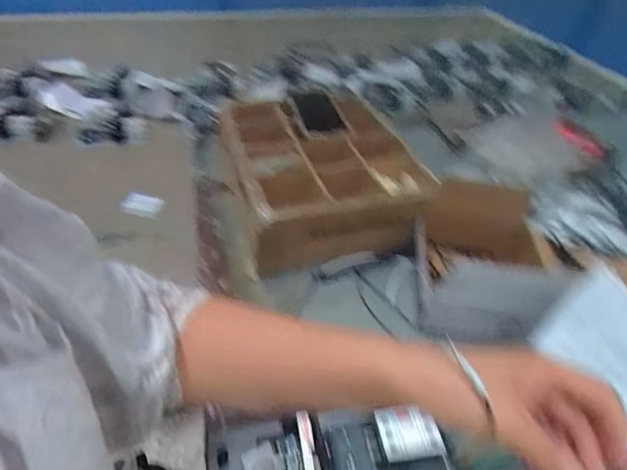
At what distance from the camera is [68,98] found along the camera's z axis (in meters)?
2.25

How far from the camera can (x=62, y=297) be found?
0.22 meters

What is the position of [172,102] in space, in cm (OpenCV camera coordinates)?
(-75.7, -71.0, 225.6)

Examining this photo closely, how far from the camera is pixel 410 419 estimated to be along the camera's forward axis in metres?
0.28

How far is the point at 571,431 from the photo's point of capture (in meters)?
0.27

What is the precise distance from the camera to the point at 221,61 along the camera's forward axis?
2468 mm

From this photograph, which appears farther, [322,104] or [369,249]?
[322,104]

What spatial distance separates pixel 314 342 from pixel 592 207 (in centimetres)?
69.6

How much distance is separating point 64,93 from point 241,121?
2011mm

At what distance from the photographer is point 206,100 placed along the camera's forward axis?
2186mm

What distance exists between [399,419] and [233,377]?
124 mm

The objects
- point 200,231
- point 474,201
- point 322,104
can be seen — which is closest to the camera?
point 474,201

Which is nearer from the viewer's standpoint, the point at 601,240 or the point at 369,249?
the point at 369,249

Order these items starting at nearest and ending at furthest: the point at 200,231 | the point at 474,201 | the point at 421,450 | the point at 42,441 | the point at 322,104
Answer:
the point at 42,441 < the point at 421,450 < the point at 474,201 < the point at 200,231 < the point at 322,104

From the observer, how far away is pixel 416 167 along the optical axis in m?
0.66

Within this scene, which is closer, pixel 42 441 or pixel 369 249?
pixel 42 441

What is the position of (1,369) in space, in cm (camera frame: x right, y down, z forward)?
(-13.4, 5.7, 18.0)

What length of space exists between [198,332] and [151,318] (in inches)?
1.42

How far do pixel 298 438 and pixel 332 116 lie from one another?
81.2 cm

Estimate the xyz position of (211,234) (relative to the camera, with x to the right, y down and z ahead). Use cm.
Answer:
(-15.5, -0.1, 64.2)

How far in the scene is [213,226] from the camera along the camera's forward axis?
0.66 meters

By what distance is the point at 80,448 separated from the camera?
0.19m

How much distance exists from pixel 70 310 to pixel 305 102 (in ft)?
2.78
